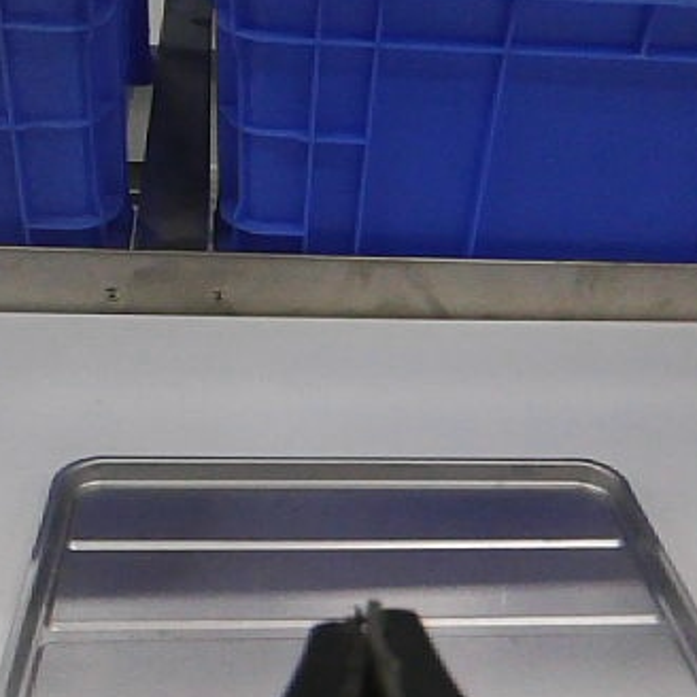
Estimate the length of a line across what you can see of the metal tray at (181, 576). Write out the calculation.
True size ≈ 24.1 cm
Edge pixels: (26, 600), (689, 600)
Size in the image = 689 - 26 = 663 px
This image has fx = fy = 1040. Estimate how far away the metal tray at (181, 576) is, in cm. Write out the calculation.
Distance from the camera = focal length × true size / size in the image = 1040 × 24.1 / 663 = 37.8 cm
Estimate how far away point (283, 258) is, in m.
0.572
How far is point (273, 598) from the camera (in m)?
0.381
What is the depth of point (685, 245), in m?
0.597
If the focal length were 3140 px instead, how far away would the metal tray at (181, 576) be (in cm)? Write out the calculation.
Distance from the camera = focal length × true size / size in the image = 3140 × 24.1 / 663 = 114.1 cm
